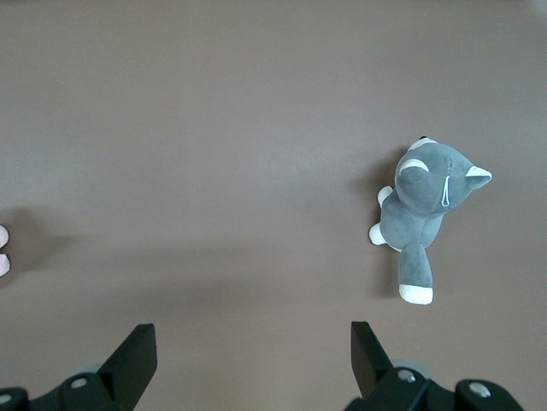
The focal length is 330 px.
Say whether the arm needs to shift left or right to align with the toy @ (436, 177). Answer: Hmm, right.
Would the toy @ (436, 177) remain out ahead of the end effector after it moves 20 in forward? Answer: no
